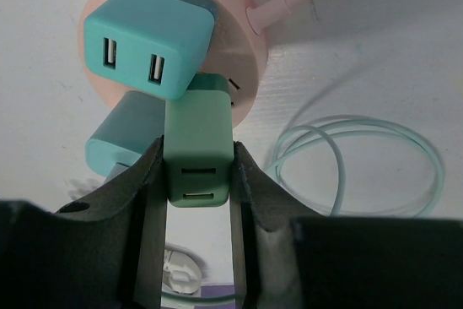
> To pick up the light green plug, how wide is it across?
0.025 m
> Need the farther of the round pink socket hub and the teal plug block at [148, 36] from the camera.
The round pink socket hub
> Quick question, how long is the light green plug?
0.055 m
> camera to the light green plug distance pls
0.124 m
